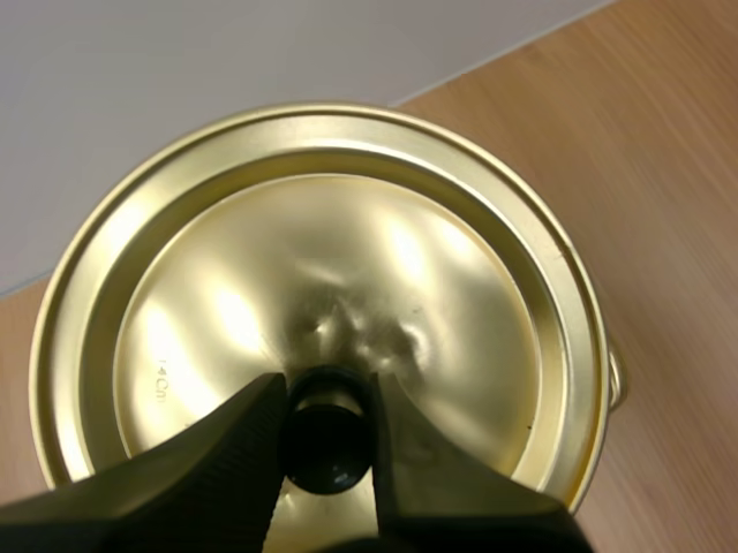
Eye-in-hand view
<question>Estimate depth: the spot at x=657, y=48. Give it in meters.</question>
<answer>About 0.337 meters.</answer>
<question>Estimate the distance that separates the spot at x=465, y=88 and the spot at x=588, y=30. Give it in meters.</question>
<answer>About 0.107 meters.</answer>
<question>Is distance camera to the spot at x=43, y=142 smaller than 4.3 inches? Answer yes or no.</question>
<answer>No.</answer>
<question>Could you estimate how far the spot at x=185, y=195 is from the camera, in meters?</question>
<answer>About 0.142 meters.</answer>
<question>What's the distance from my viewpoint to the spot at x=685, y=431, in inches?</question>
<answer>About 10.8 inches.</answer>
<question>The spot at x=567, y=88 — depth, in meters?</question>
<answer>About 0.342 meters.</answer>
